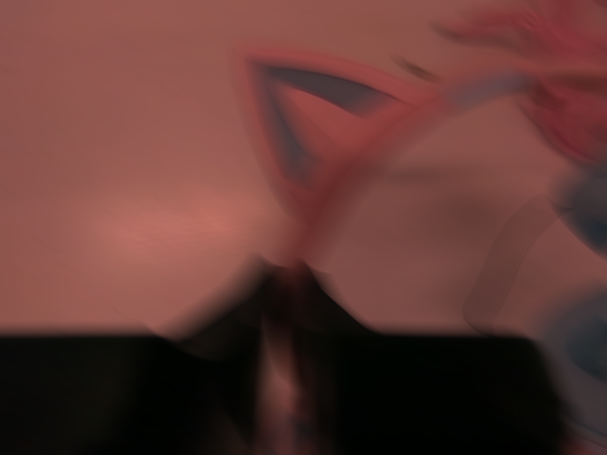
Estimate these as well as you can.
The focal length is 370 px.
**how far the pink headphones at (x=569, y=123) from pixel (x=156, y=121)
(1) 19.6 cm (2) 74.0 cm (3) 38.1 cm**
3

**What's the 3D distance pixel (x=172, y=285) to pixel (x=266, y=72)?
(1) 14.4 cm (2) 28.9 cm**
2

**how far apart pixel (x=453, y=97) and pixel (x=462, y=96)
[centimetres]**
0.3 cm

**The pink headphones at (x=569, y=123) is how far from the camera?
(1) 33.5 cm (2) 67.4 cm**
1

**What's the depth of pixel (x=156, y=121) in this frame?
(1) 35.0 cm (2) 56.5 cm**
1

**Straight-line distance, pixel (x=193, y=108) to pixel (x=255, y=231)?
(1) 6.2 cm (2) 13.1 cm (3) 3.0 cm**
2

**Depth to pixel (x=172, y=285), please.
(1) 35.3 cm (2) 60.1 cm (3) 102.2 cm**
1

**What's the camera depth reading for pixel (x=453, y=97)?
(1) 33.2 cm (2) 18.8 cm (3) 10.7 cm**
3

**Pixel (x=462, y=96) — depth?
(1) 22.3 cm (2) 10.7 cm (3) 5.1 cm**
2

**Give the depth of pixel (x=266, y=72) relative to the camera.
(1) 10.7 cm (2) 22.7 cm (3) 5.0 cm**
1

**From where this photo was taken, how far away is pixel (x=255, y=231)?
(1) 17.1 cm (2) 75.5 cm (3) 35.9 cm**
3

